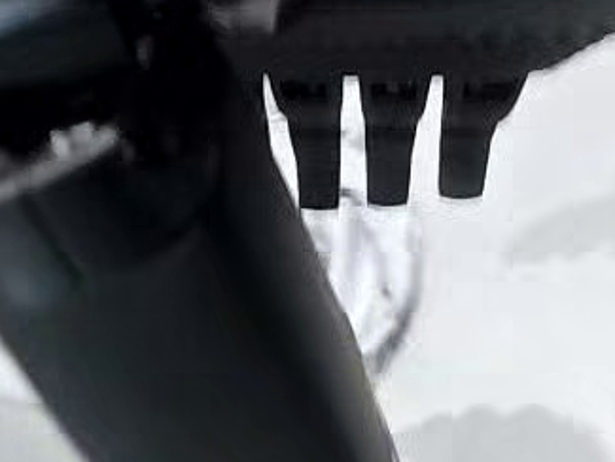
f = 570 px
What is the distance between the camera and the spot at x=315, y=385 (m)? The range from the camera to the spot at x=315, y=385 is 0.078 metres.
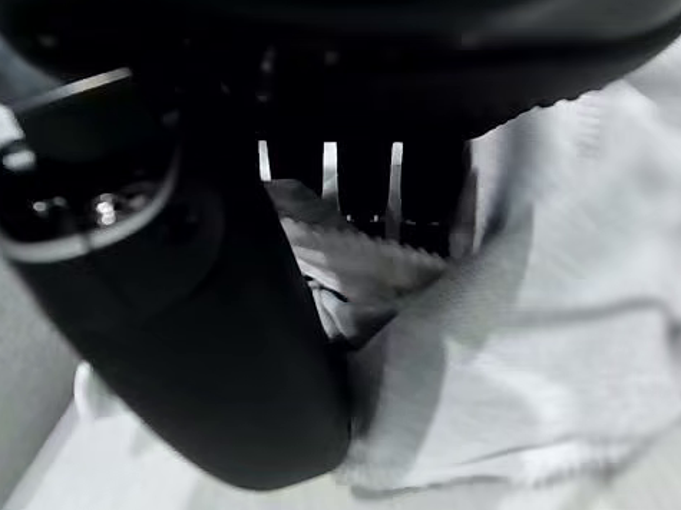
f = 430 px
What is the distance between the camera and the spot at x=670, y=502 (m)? The range from the camera to the spot at x=670, y=502 is 0.125 metres.
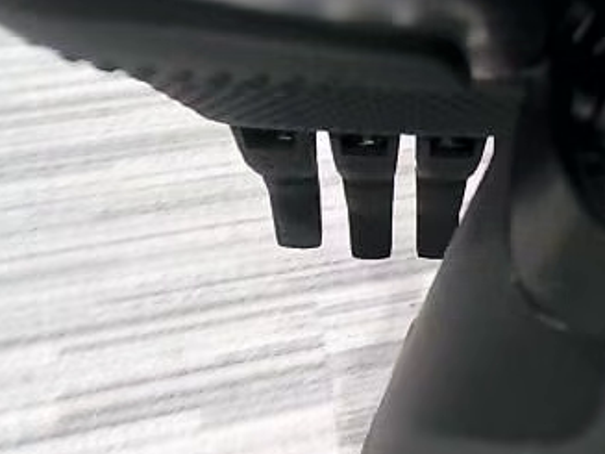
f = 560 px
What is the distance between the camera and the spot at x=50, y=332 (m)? The range from the camera to the spot at x=50, y=332 is 0.627 metres.
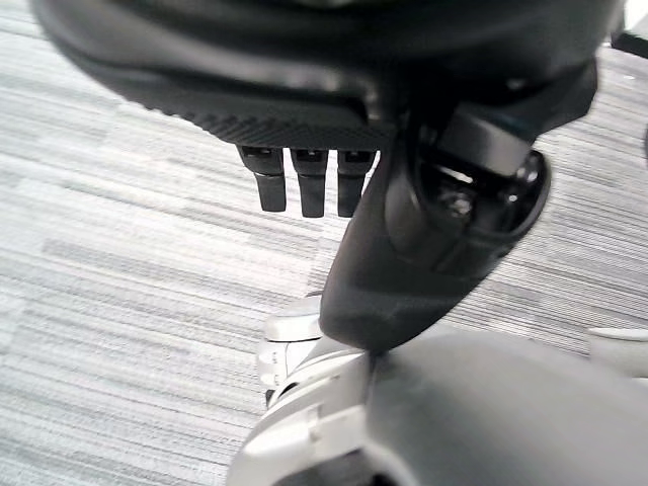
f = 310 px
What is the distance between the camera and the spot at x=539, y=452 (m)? The range from the camera to the spot at x=539, y=452 is 0.080 metres.
